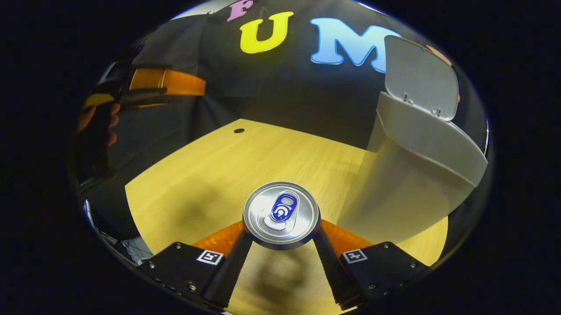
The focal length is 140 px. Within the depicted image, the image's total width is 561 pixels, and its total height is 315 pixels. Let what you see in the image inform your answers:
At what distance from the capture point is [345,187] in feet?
1.047

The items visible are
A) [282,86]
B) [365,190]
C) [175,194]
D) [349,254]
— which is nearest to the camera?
[349,254]

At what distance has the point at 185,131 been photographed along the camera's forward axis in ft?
2.146

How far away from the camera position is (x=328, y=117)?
483 mm

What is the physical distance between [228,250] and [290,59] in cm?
61.8

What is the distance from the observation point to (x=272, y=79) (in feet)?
1.625

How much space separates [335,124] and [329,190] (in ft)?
0.995

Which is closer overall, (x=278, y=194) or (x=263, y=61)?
(x=278, y=194)

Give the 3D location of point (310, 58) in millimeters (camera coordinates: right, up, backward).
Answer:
(106, 421, -364)

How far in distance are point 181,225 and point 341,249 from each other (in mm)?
315

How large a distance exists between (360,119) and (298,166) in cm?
29.3

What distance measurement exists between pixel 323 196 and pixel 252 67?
2.136 ft

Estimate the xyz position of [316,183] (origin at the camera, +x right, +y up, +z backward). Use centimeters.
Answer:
(8.9, -6.2, -33.6)

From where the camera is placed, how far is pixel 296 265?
0.559ft

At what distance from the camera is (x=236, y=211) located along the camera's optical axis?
0.269m

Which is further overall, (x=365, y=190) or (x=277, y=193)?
(x=365, y=190)

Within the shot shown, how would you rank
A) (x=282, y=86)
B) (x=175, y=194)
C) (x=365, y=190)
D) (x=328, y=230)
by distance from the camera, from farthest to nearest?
(x=282, y=86) → (x=175, y=194) → (x=365, y=190) → (x=328, y=230)

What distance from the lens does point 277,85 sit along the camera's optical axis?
0.506 metres

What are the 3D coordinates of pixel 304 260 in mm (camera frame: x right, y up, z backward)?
(40, -191, -178)

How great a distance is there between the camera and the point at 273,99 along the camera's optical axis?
0.558m

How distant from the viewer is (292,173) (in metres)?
0.370

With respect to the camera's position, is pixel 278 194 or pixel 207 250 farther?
pixel 278 194

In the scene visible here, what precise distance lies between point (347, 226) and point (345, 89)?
45.7cm
